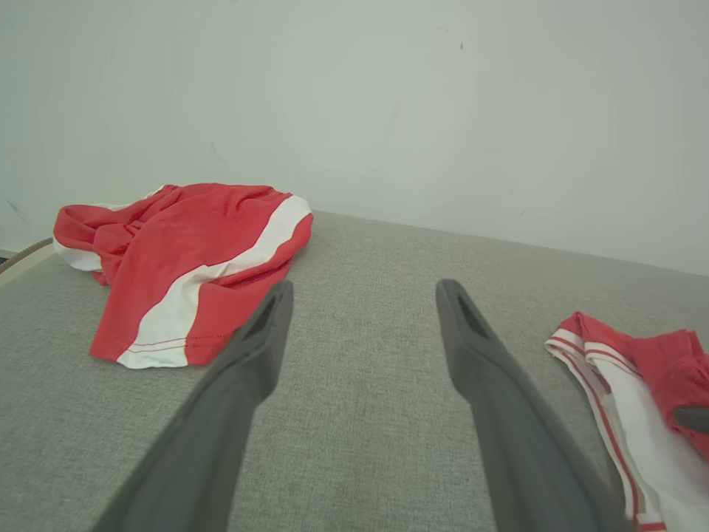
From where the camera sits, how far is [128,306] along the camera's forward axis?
10.14 inches

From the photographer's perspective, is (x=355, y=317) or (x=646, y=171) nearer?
(x=355, y=317)

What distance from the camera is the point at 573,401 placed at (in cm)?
23.9

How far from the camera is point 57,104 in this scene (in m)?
0.662

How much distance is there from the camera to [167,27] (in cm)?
59.2

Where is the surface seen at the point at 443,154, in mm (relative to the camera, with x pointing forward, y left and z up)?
(637, -160, 197)

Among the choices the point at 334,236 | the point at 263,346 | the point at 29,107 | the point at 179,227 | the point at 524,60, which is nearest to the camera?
the point at 263,346

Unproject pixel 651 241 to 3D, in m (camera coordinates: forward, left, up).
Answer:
(0.662, -0.577, 0.047)

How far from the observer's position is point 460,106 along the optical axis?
601 millimetres

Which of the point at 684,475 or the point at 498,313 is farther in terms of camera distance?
the point at 498,313

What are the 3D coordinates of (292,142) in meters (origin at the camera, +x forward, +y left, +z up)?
(0.655, 0.110, 0.224)

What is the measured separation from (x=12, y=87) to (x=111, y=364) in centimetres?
76.0

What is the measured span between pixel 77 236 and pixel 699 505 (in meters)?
0.472

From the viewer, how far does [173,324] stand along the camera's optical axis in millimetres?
241

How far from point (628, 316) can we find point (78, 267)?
516mm

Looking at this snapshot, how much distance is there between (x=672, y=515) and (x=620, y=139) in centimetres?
62.1

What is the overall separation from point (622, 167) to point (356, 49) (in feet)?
1.650

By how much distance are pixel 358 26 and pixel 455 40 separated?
0.154 m

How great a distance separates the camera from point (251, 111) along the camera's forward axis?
0.639 meters

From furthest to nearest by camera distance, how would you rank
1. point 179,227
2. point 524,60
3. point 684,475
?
point 524,60, point 179,227, point 684,475

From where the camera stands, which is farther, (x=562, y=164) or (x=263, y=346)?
(x=562, y=164)

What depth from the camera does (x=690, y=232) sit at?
645mm

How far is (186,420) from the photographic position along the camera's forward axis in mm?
63
